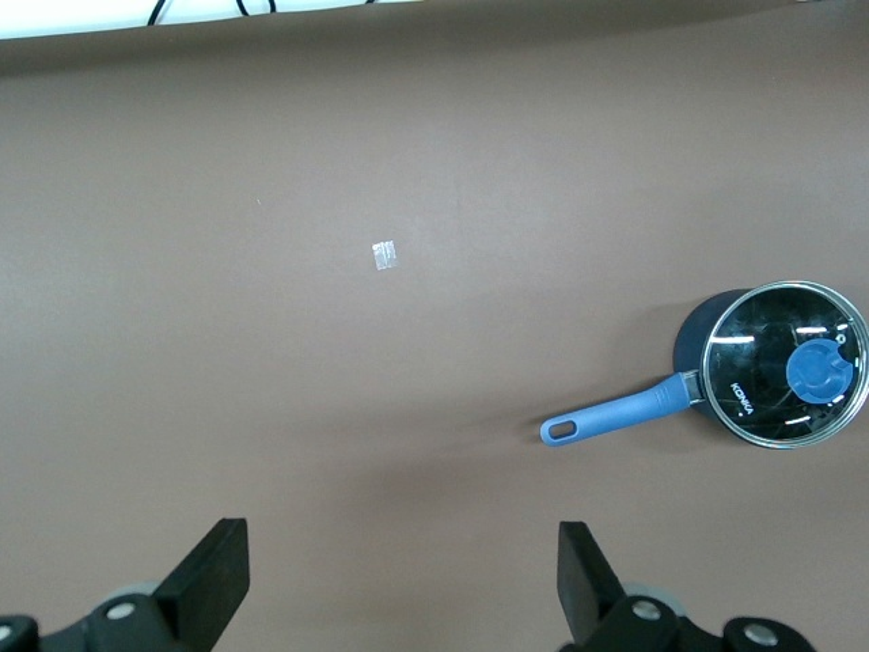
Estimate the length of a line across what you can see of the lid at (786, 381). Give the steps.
Real size ≈ 17.0 cm
Edges: (786, 281), (786, 447)
Size in pixels = 447 - 281 = 166 px
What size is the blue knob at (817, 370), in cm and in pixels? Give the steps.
Real size ≈ 6.2 cm
Edges: (799, 345), (837, 397)
Size in pixels = √((837 - 799)² + (397 - 345)²) = 64 px
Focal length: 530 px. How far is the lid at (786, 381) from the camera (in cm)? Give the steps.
Depth = focal length · real size / size in pixels = 530 · 17.0 / 166 = 54.3 cm
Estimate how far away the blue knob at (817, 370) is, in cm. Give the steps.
Depth = focal length · real size / size in pixels = 530 · 6.2 / 64 = 51.3 cm
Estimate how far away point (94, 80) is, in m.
0.602
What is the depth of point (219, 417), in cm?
62.7
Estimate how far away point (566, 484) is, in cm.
62.3
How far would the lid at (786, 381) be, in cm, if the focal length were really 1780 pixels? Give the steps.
Depth = focal length · real size / size in pixels = 1780 · 17.0 / 166 = 182.3 cm
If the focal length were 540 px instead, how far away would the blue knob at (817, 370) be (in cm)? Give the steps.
Depth = focal length · real size / size in pixels = 540 · 6.2 / 64 = 52.3 cm
